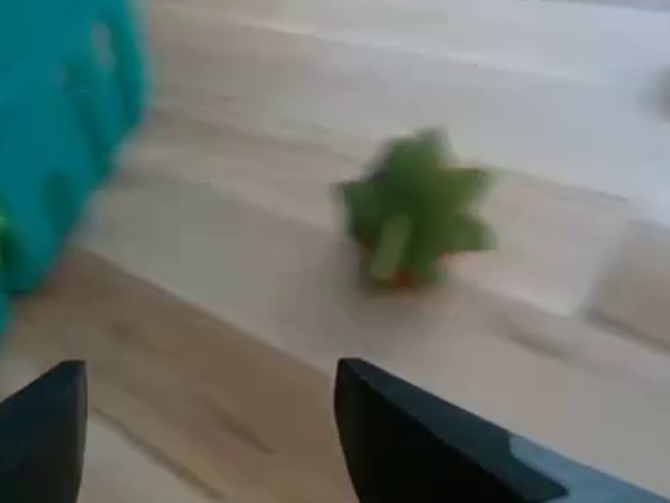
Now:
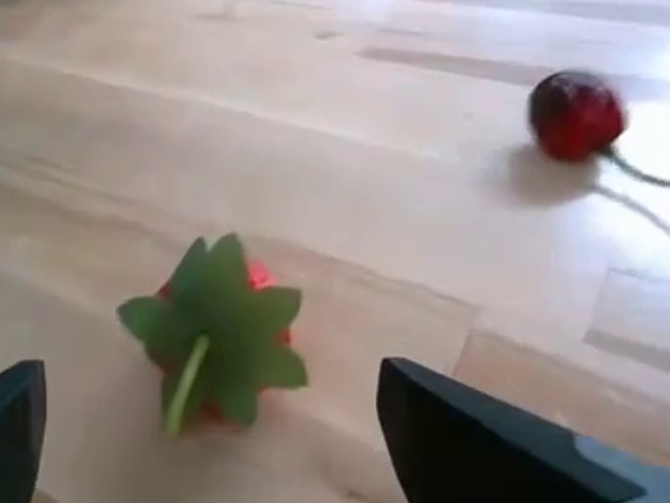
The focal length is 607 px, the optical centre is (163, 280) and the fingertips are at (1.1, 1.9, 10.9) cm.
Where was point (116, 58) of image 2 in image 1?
[285, 8]
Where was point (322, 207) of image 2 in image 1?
[489, 126]
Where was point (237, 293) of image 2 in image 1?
[430, 177]
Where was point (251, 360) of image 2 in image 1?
[441, 230]
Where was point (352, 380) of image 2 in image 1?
[523, 257]
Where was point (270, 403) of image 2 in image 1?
[448, 275]
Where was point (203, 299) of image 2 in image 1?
[402, 182]
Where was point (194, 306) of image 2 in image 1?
[393, 188]
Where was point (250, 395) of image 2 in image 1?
[438, 262]
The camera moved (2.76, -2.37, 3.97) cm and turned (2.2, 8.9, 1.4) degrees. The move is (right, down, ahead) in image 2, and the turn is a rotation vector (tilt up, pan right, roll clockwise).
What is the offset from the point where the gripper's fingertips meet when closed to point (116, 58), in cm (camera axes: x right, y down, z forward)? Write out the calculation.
In image 1: (285, 8)
Lens distortion: small
Corrected for the turn = (285, 8) rotated by (-2.2, -8.9, -1.4) degrees = (182, 38)
Shift in x = 182 − 116 = 66 px
Pixels from centre = 182 − 163 = 19 px
Depth = (focal length × move right − pixels from centre × move ahead) / shift = (607 × 2.76 − 19 × 3.97) / 66 = (1675.32 − 75.43) / 66 = 1599.89 / 66 = 24.2 cm
Right of the camera = (x − centre x) × depth / focal length = (116 − 163) × 24.2 / 607 = -1.9 cm
Down from the camera = (y − centre y) × depth / focal length = (58 − 280) × 24.2 / 607 = -8.9 cm
From the fingertips = (right, down, depth) − fingertips = (-1.9, -8.9, 24.2) − (1.1, 1.9, 10.9) = (-3.0, -10.8, 13.3) cm
Would the fingertips close on that exact spot? no
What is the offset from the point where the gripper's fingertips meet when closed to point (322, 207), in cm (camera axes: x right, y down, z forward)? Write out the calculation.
In image 1: (489, 126)
Lens distortion: small
Corrected for the turn = (489, 126) rotated by (-2.2, -8.9, -1.4) degrees = (371, 154)
Shift in y = 154 − 207 = -53 px
Pixels from centre = 154 − 280 = -126 px
Depth = (focal length × move down − pixels from centre × move ahead) / shift = (607 × (-2.37) − (-126) × 3.97) / (-53) = (-1438.59 − (-500.22)) / (-53) = -938.37 / (-53) = 17.7 cm
Right of the camera = (x − centre x) × depth / focal length = (322 − 163) × 17.7 / 607 = 4.6 cm
Down from the camera = (y − centre y) × depth / focal length = (207 − 280) × 17.7 / 607 = -2.1 cm
From the fingertips = (right, down, depth) − fingertips = (4.6, -2.1, 17.7) − (1.1, 1.9, 10.9) = (3.5, -4.0, 6.8) cm
Would the fingertips close on that exact spot? no
